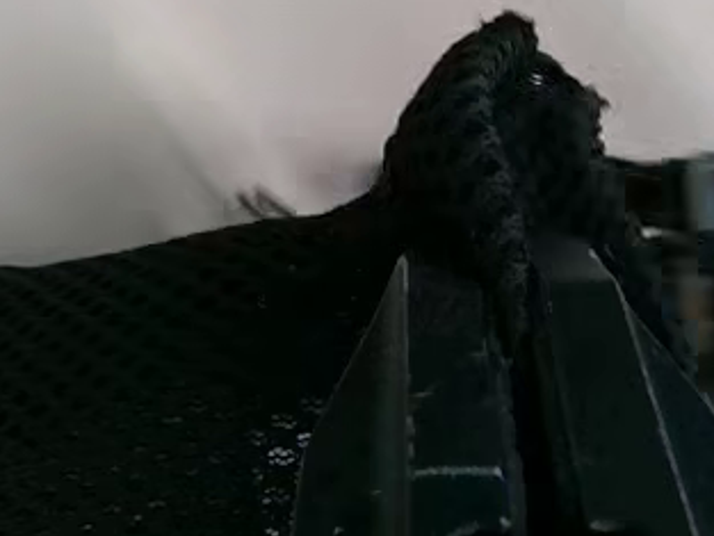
The camera sees the spot at (46,345) at a depth of 133 mm.
From the viewpoint of this photo, the spot at (71,176) is 201 mm away.
Looking through the camera, the spot at (158,226) is about 208 mm away.
From the lens, the spot at (607,167) is about 100 mm away.
By my estimate, the spot at (204,149) is 221 mm from the camera.
The z-distance from the camera to the spot at (368,375) is 68 mm.
Looking through the camera, the spot at (254,106) is about 234 mm away.
